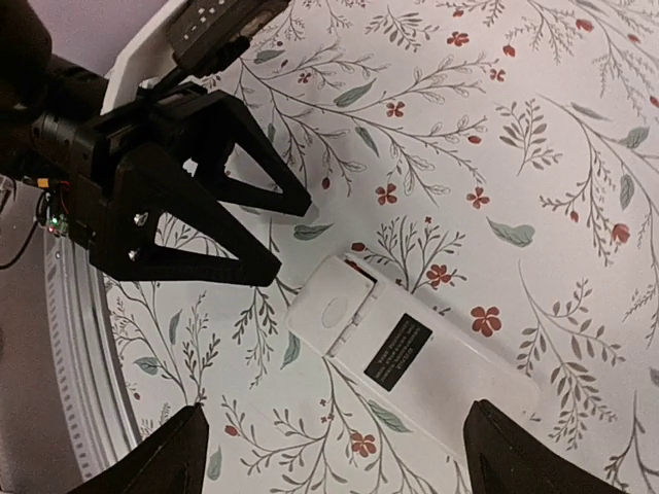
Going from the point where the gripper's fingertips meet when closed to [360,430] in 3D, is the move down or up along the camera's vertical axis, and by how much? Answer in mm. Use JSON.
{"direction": "down", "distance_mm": 51}

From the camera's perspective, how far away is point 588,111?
0.557 ft

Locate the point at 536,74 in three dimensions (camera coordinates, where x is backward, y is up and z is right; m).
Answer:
(-0.189, 0.114, 0.138)

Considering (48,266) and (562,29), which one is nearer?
(562,29)

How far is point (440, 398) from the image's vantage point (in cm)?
15.2

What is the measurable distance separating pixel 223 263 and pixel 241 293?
0.274 ft

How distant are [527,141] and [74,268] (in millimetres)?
447

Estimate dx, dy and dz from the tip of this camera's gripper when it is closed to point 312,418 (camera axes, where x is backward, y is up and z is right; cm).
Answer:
(-9.7, -4.9, -1.2)

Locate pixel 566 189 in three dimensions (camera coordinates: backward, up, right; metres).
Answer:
(-0.167, 0.031, 0.133)

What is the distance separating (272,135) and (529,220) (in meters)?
0.189

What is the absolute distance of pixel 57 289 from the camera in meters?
0.336

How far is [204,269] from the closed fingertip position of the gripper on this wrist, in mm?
91

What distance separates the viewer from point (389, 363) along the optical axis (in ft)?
0.543

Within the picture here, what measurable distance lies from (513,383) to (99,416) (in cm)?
34.6

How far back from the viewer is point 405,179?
0.207 metres

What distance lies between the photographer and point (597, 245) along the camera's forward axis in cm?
15.3

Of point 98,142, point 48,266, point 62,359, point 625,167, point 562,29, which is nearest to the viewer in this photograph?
point 98,142

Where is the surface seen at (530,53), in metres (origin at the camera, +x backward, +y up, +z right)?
(-0.194, 0.134, 0.140)

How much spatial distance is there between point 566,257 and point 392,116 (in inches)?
5.50

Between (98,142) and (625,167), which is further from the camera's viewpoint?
(625,167)

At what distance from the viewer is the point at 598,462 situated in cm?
12.3

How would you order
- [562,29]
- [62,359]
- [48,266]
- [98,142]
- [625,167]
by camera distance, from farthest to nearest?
[48,266]
[62,359]
[562,29]
[625,167]
[98,142]

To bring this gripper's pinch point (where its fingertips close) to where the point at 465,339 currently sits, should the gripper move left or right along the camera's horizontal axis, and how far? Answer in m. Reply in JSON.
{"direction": "right", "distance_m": 0.064}

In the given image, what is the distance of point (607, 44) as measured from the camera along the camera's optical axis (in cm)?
17.1

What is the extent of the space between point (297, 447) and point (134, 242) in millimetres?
149

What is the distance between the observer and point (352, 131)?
0.755ft

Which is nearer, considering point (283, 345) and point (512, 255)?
point (512, 255)
